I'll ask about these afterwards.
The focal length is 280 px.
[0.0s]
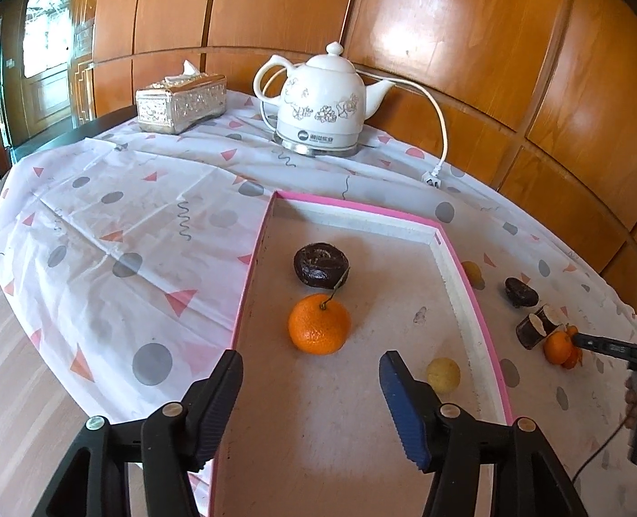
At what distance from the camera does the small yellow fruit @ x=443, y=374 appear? Approximately 16.6cm
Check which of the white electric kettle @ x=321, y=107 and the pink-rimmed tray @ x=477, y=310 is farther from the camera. The white electric kettle
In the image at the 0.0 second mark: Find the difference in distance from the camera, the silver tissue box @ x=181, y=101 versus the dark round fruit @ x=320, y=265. Approximately 19.9cm
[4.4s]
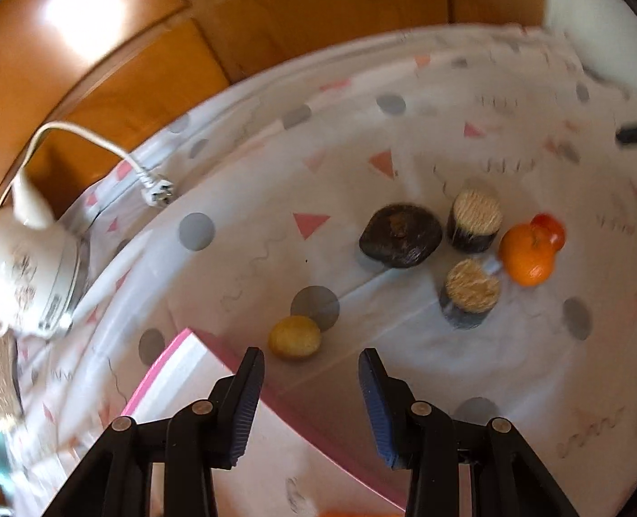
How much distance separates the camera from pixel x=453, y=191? Approximately 19.3cm
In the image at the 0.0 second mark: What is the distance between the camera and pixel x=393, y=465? Approximately 13.3cm
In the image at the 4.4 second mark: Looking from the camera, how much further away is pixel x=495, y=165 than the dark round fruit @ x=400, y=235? Approximately 4.2cm
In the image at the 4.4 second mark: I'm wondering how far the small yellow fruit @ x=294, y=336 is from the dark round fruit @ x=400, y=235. Approximately 8.2cm
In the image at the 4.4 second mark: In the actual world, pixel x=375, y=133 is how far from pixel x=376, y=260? Approximately 13.9cm
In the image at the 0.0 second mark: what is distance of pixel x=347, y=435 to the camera Approximately 14.5cm
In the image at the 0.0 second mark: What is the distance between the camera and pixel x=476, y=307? Approximately 21.1cm
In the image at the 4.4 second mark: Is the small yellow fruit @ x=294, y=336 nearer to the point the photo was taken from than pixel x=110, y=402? Yes
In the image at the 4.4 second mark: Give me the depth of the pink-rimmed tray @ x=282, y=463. Approximately 12.6cm
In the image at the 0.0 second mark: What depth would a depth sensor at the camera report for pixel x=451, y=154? Approximately 48.7cm
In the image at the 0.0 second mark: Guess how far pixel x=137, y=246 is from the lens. Approximately 22.4cm
